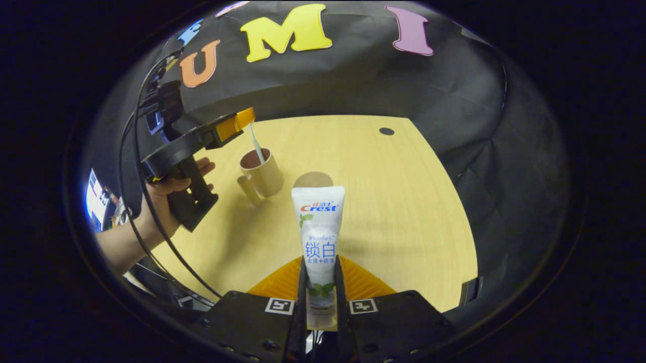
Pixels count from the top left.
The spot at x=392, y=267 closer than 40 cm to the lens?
yes

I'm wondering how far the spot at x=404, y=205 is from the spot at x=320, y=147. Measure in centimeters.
Estimated: 30 cm.

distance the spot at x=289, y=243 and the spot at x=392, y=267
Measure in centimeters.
Just about 19 cm.

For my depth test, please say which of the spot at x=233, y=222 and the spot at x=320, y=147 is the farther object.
The spot at x=320, y=147 sits farther back.

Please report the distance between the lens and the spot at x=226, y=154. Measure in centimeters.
I'd say 49 cm.

